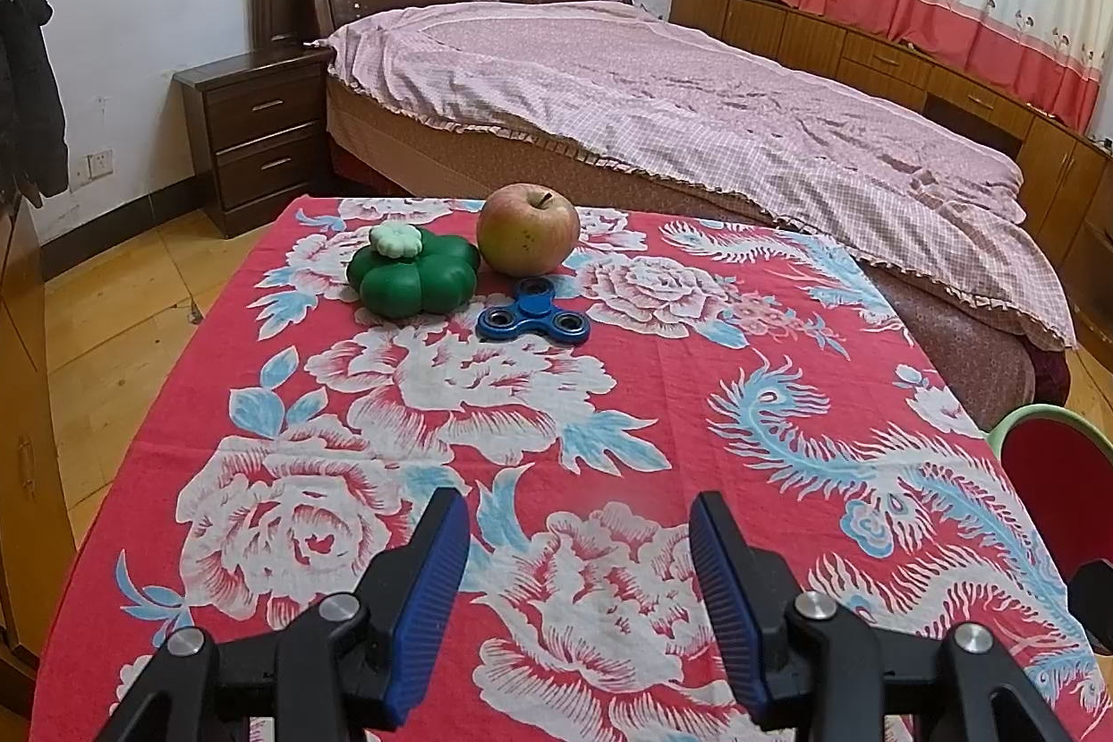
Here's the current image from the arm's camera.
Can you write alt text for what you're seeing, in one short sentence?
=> Two gripper fingers face a red floral-covered table holding an apple, a blue fidget spinner and a green pumpkin-shaped object, with a bed behind.
Not the length, the width: how wide is the apple at (x=526, y=227) in centimeters?
=> 7.4 centimetres.
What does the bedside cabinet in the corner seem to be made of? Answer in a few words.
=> Dark wood
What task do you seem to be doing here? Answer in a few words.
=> Probably picking up tabletop objects
